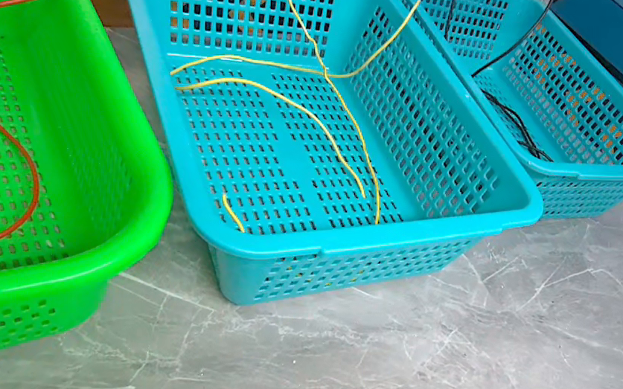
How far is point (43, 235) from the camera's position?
0.361 m

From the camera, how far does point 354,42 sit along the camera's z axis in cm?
58.4

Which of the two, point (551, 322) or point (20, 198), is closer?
point (20, 198)

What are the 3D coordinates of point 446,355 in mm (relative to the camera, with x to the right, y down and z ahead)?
(107, 119, 370)

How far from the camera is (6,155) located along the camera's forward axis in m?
0.400

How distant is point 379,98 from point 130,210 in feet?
1.031

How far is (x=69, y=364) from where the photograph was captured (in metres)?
0.307

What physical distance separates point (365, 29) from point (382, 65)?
5.6 cm

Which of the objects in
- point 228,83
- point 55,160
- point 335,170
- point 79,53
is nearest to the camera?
point 79,53

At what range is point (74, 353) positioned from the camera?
0.312m

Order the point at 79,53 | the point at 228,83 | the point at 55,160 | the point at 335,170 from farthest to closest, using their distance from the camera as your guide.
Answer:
the point at 228,83
the point at 335,170
the point at 55,160
the point at 79,53

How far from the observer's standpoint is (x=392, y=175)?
1.645ft

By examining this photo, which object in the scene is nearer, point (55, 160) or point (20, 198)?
point (20, 198)

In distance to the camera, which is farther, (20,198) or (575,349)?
(575,349)

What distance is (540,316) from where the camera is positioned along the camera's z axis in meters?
0.423

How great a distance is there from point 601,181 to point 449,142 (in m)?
0.143

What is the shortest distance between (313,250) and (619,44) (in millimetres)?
680

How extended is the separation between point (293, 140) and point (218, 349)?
22.2 cm

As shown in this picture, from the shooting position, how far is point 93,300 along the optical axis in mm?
302

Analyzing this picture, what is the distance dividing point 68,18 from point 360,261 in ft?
0.822

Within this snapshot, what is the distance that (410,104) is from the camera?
19.50 inches

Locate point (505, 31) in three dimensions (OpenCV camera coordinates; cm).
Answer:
(28.5, -22.0, 71.5)

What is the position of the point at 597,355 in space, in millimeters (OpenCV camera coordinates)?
(261, 137, 408)
